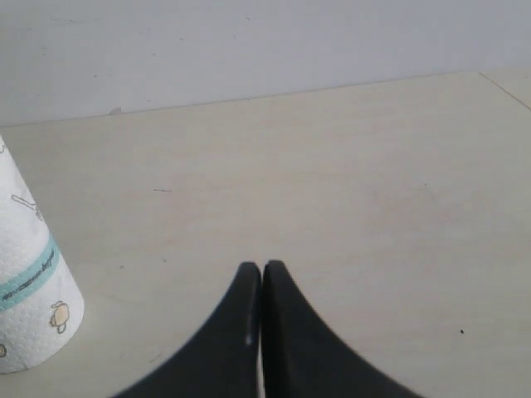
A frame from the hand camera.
Which gripper-frame move puts the fingers right at the paper towel roll at <41, 298> in metres?
Left: 0.156 metres, down: 0.109 metres and forward: 0.147 metres
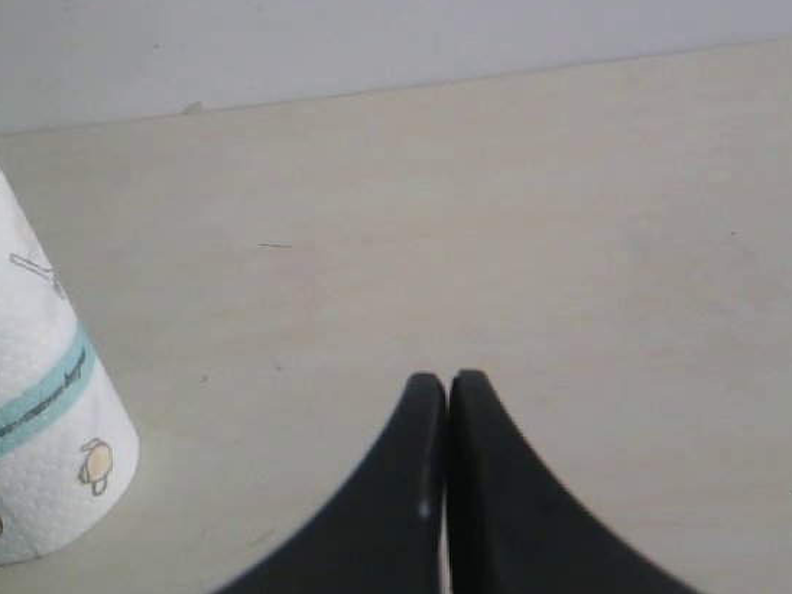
Which gripper-frame move puts the fingers right at the paper towel roll at <64, 435> in metres?
Left: 0.156 metres, down: 0.109 metres and forward: 0.147 metres
